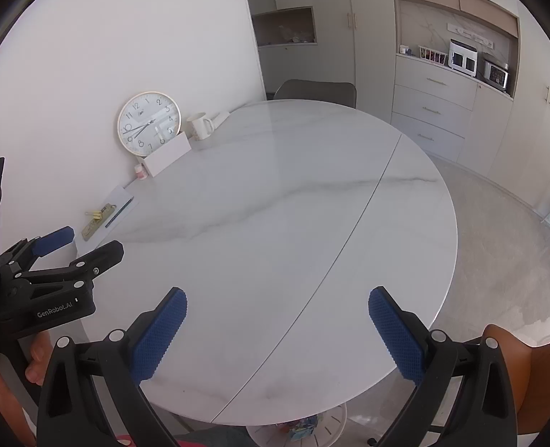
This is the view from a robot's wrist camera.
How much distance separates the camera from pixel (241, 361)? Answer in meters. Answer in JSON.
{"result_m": 0.300}
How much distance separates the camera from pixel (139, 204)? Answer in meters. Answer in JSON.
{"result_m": 0.610}
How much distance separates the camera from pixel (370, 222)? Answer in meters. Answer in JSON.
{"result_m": 0.441}
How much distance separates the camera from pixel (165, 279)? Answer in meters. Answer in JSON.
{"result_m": 0.420}
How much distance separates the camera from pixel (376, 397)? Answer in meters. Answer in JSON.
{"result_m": 0.692}
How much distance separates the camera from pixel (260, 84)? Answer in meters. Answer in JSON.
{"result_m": 1.076}
